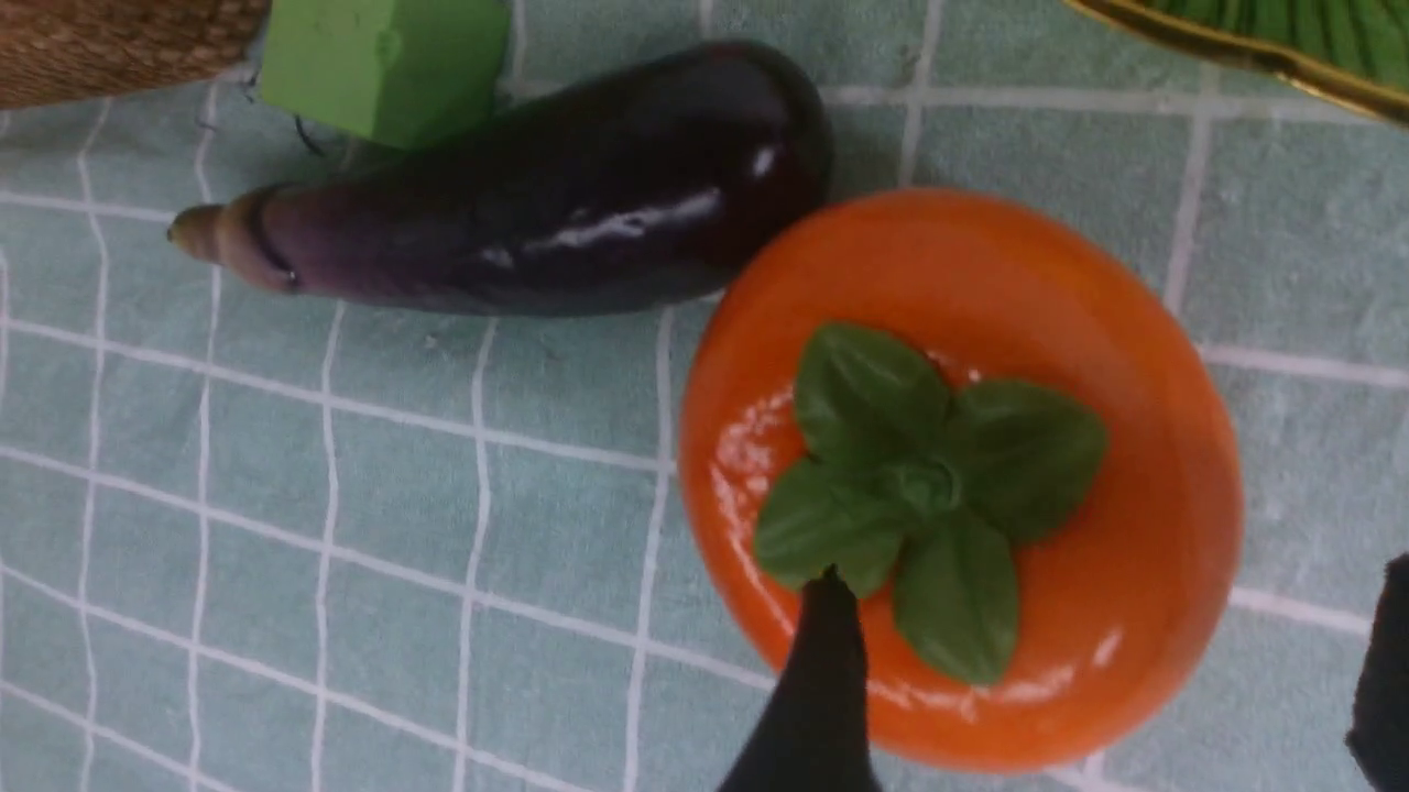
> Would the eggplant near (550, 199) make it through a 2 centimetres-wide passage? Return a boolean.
false
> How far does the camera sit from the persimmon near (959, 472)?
13.8 centimetres
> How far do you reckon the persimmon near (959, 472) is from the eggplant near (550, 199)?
9.5 centimetres
